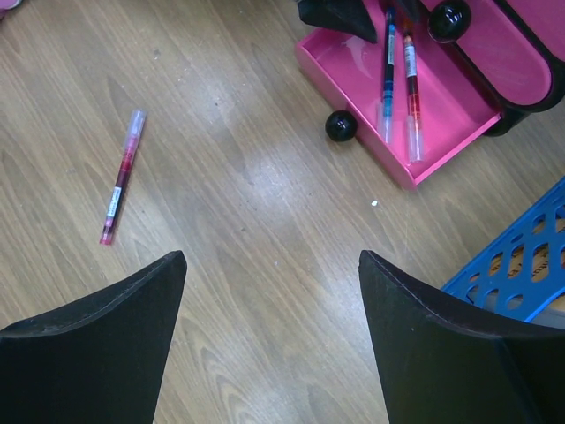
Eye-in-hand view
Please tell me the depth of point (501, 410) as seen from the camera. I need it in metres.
0.058 m
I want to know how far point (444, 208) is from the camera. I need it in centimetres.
34.3 cm
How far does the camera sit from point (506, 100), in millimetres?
281 mm
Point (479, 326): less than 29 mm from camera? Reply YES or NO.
NO
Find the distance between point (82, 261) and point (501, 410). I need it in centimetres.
37.9 cm
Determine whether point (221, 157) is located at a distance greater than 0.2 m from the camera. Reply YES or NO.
YES
